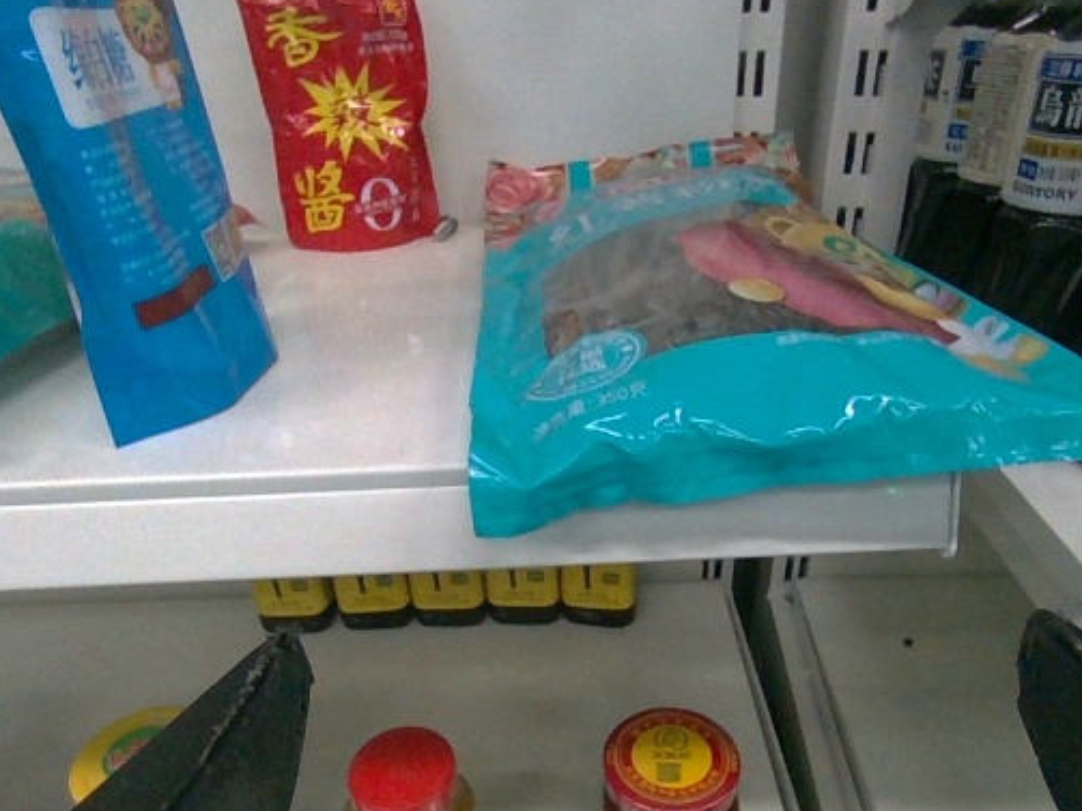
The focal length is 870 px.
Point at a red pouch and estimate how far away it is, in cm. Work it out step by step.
Pixel: (334, 35)
Edge pixels: (266, 111), (427, 75)
Size in the image = sqrt((427 - 266)^2 + (111 - 75)^2) = 165 px
Actual size ≈ 9.5 cm
Depth = focal length * actual size / size in the image = 870 * 9.5 / 165 = 50.1 cm
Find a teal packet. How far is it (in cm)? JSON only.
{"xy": [693, 340], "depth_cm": 28.4}
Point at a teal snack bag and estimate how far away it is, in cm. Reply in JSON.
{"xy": [76, 35], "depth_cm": 26.3}
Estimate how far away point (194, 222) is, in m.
0.322
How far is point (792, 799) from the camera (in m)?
0.552
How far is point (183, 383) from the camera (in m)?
0.314
